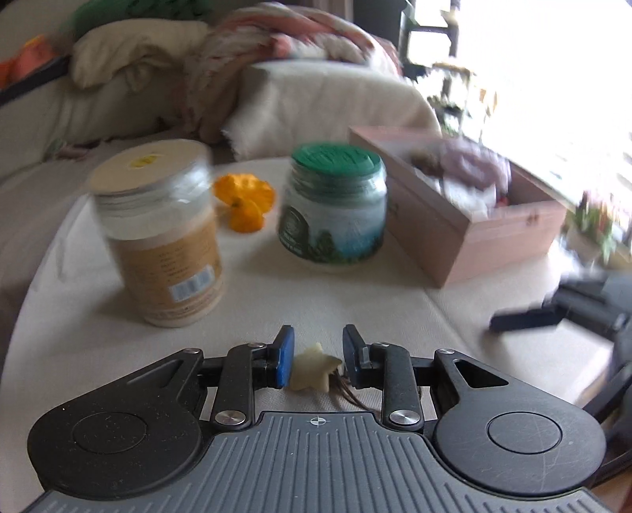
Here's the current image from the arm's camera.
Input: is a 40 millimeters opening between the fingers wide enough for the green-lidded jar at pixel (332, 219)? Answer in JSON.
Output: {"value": false}
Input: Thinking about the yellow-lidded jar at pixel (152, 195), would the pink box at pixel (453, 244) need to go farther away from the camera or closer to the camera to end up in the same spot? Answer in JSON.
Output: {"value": "closer"}
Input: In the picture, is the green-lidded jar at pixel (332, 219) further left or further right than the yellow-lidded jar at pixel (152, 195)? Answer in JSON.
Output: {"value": "right"}
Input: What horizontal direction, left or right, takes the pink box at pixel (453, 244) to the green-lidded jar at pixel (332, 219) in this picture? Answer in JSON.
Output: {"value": "left"}
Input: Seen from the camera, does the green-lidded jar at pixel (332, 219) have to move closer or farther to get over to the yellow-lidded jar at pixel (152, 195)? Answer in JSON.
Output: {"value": "closer"}
